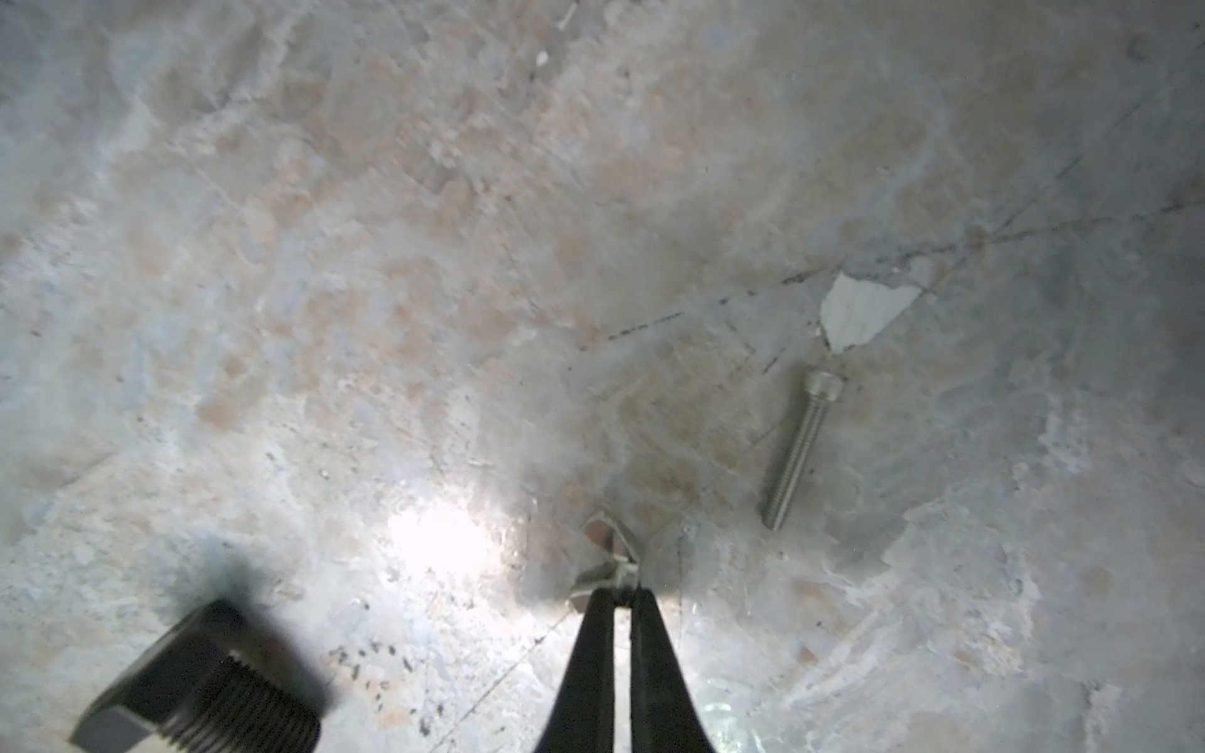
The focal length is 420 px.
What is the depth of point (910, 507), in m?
0.100
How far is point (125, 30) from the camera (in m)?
0.078
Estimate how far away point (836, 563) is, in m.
0.102
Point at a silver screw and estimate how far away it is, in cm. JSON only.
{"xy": [822, 383], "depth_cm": 9.4}
